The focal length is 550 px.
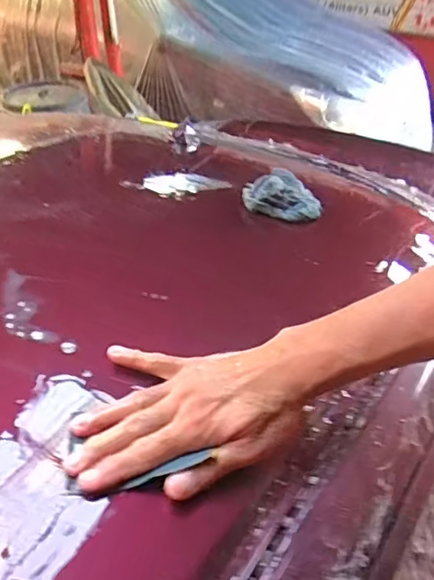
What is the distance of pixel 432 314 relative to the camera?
408 millimetres

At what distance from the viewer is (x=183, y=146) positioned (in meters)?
0.998

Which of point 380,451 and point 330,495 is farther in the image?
point 380,451

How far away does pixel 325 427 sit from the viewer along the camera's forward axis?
0.490 m

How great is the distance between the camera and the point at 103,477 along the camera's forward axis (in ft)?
1.300

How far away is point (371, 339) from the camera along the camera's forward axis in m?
0.417

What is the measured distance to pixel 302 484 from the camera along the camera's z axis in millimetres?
443

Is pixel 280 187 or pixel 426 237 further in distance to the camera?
pixel 426 237

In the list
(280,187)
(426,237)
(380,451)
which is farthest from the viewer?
(426,237)

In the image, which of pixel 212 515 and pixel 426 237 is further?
pixel 426 237

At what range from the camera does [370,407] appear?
0.508 metres

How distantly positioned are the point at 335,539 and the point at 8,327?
0.351 meters

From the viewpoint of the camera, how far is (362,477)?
44.1cm

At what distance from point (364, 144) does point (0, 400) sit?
1621mm

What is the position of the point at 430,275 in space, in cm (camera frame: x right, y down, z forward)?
(16.3, -1.1, 41.9)

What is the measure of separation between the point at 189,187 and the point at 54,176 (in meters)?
0.514

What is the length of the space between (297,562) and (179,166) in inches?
31.06

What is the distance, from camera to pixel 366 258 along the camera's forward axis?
3.610ft

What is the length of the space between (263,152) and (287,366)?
0.745 meters

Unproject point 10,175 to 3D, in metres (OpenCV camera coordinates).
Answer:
(-0.299, -0.165, 0.800)

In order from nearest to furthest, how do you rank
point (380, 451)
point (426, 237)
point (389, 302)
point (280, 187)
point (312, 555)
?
1. point (312, 555)
2. point (389, 302)
3. point (380, 451)
4. point (280, 187)
5. point (426, 237)

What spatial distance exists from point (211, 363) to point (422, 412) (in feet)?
0.744

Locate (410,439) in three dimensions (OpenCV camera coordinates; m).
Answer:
(0.179, 0.138, 0.499)
